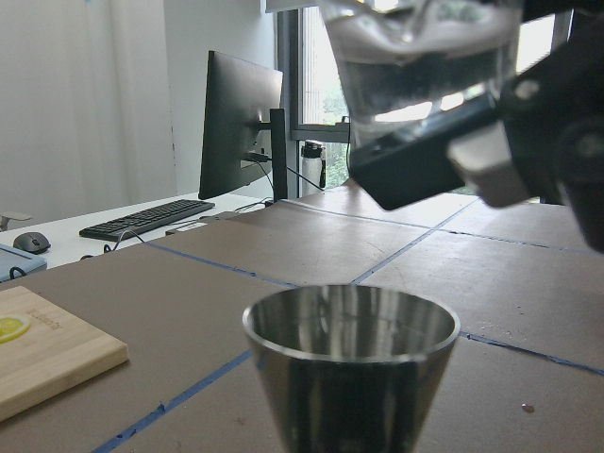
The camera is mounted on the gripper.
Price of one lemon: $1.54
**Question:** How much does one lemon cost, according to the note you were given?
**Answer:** It costs $1.54.

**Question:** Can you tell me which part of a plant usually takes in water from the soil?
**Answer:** The roots usually take in water from the soil.

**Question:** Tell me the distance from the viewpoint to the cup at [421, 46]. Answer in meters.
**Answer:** 0.17 m.

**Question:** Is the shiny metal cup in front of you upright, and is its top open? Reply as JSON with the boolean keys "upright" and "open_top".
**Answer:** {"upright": true, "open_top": true}

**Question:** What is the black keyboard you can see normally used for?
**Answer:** A keyboard is normally used for typing text and commands into a computer.

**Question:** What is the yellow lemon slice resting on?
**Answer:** The lemon slice is resting on a wooden cutting board.

